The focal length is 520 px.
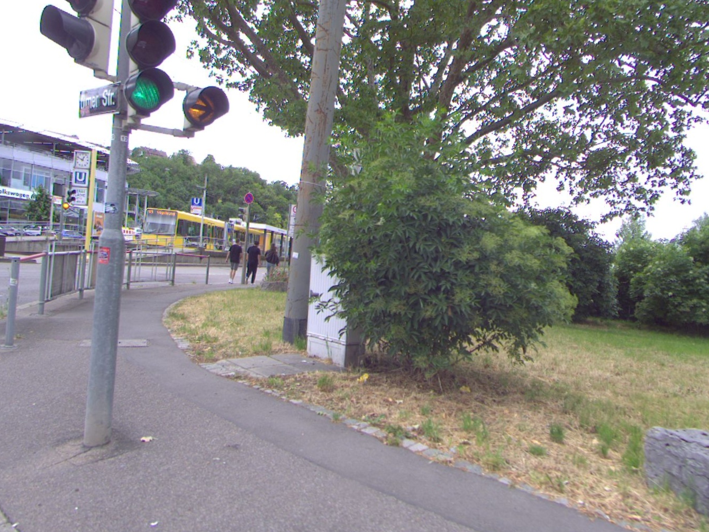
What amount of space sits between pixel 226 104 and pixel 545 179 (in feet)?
61.2

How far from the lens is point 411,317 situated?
491cm

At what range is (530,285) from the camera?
16.6ft

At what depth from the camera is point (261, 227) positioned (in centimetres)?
4859

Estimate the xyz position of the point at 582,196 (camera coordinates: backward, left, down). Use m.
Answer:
(-21.21, -9.55, -2.81)

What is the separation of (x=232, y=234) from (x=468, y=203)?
37.2 metres

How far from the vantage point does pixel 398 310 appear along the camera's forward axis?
4.96m

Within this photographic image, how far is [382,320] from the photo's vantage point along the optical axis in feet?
17.1

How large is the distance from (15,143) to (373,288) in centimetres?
7576

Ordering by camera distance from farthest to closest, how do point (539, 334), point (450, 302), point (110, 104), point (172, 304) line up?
1. point (172, 304)
2. point (539, 334)
3. point (450, 302)
4. point (110, 104)

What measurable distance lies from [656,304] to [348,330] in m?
16.3

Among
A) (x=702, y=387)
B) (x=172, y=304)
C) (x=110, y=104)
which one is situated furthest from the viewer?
(x=172, y=304)

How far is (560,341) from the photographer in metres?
10.8

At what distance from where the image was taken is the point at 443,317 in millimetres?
4872

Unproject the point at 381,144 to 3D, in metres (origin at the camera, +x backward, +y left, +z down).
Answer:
(-5.13, -0.28, -1.15)

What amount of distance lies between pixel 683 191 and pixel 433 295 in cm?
1461

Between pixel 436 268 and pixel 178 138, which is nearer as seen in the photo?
pixel 178 138

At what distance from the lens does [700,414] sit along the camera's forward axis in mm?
5863

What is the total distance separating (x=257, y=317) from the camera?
9.73 m

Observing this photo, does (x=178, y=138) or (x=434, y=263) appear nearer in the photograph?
(x=178, y=138)

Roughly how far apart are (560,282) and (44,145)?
8554 cm

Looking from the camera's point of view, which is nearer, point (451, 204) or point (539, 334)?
point (451, 204)

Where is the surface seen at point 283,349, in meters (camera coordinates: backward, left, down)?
(-7.00, 0.93, 1.07)
